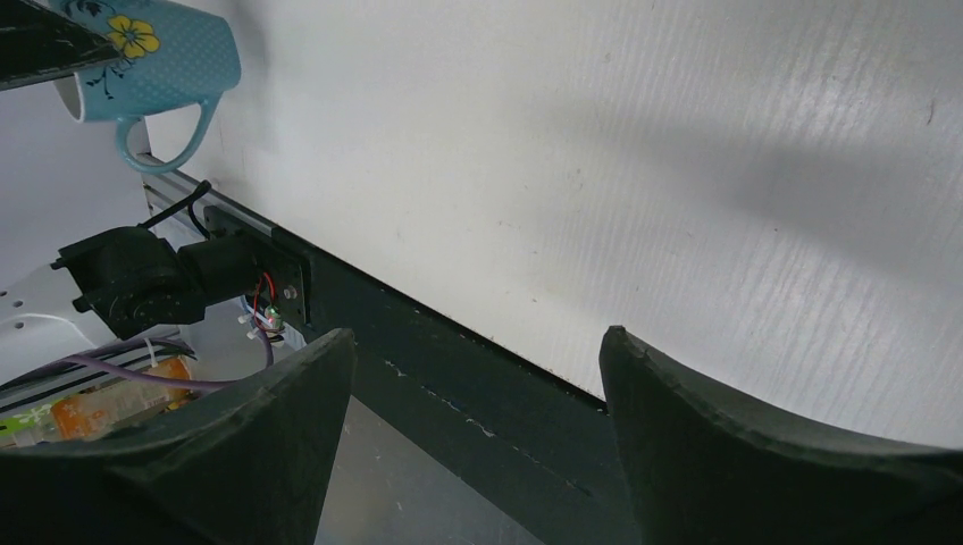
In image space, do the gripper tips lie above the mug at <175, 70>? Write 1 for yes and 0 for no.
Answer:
0.
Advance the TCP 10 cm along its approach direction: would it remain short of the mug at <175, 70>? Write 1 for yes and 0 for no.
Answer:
1
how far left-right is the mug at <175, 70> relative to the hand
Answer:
Close to 21.3 cm left.
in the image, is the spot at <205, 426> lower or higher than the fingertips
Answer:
The spot at <205, 426> is lower in the image.
